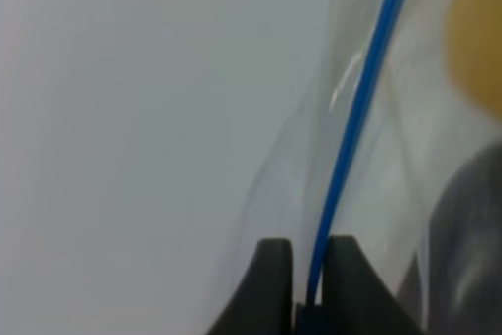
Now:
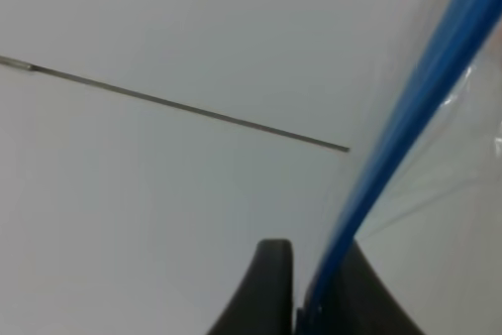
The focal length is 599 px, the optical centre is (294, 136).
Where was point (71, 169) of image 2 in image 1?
out of view
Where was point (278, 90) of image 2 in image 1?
out of view
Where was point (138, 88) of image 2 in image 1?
out of view
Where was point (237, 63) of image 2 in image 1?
out of view
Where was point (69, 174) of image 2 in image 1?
out of view
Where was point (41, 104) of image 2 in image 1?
out of view
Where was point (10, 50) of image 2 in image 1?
out of view
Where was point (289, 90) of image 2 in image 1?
out of view
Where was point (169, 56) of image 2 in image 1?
out of view
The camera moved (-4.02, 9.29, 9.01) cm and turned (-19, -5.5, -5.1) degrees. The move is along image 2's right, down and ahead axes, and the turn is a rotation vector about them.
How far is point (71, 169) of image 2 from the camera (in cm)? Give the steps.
Match in image 1: out of view, so can't triangulate
Estimated depth ≈ 38.5 cm
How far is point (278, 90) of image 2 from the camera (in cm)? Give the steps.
Match in image 1: out of view, so can't triangulate
Estimated depth ≈ 38.8 cm
